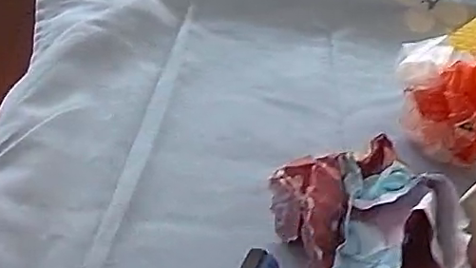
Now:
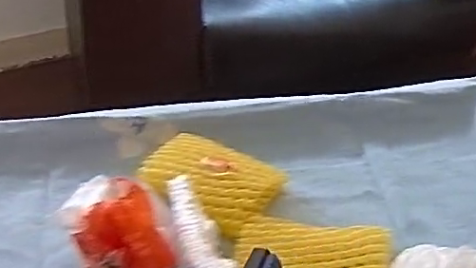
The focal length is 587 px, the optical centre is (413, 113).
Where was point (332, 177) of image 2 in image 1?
out of view
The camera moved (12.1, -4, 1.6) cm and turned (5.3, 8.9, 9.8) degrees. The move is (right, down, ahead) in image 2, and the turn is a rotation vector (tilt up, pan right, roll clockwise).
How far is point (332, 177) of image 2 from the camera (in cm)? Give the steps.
In image 1: out of view, so can't triangulate
Depth ≈ 36.6 cm
